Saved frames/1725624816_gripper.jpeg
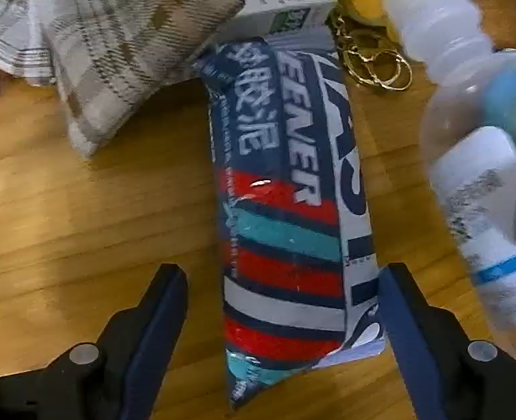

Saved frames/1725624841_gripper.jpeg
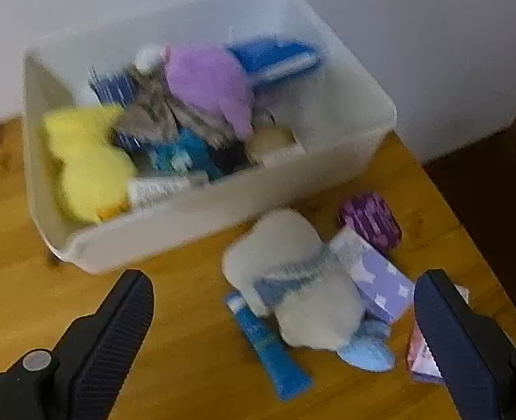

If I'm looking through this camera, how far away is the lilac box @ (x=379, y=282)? 301 millimetres
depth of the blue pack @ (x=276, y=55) 365 millimetres
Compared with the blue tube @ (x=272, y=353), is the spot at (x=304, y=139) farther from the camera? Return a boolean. true
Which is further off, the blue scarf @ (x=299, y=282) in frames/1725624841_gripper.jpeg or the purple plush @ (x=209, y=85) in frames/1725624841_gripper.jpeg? the purple plush
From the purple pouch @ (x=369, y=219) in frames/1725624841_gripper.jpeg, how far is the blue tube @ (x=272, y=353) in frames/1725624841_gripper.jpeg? 140 millimetres
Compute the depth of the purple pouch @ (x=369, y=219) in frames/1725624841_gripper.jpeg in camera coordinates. 345 millimetres
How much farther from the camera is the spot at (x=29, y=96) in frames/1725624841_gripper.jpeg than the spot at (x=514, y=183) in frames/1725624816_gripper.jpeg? 243 millimetres
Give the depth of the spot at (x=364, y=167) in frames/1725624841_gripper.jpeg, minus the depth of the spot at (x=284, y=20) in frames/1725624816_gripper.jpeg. 246 millimetres
